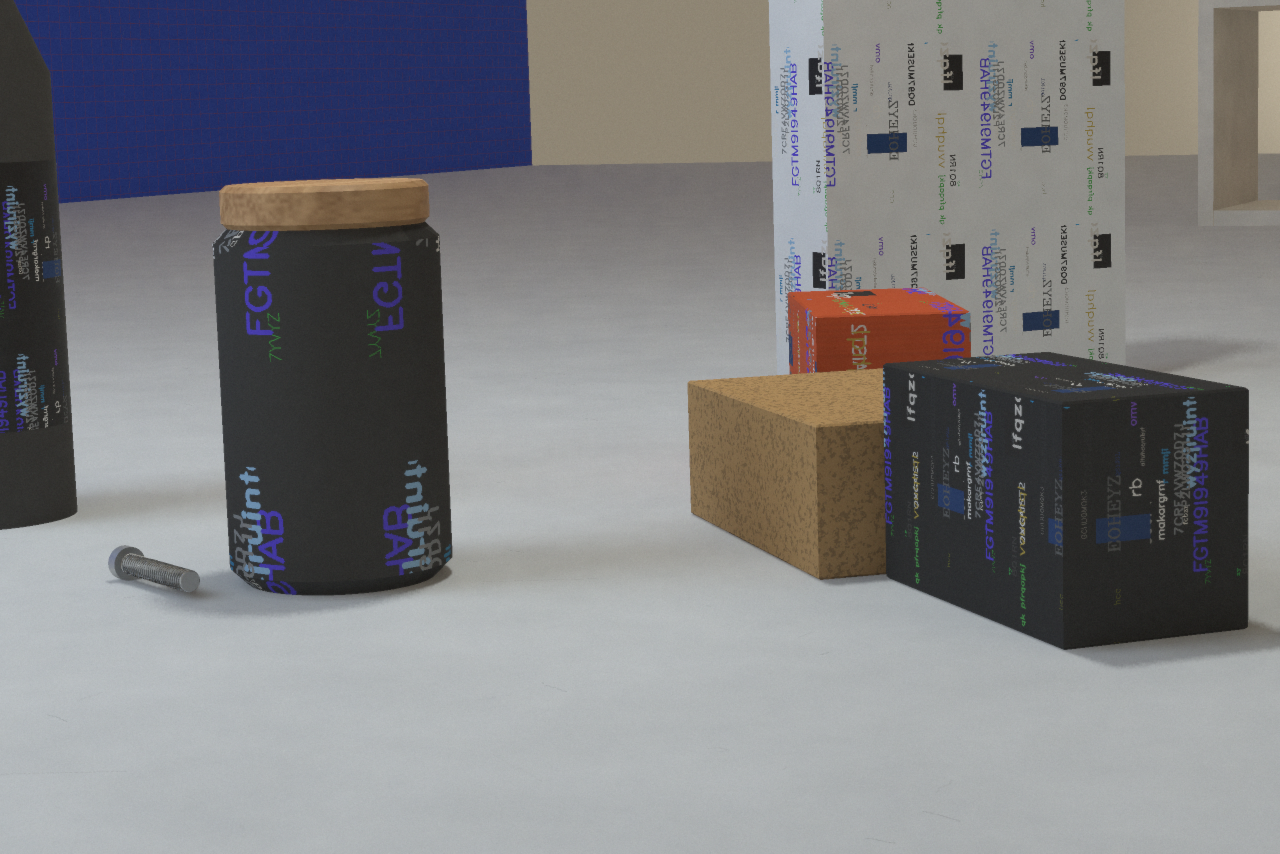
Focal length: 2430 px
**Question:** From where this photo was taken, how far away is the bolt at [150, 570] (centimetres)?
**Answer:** 86.4

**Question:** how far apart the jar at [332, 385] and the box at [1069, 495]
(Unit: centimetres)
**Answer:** 25.9

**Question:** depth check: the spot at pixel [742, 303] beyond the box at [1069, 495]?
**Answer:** Yes.

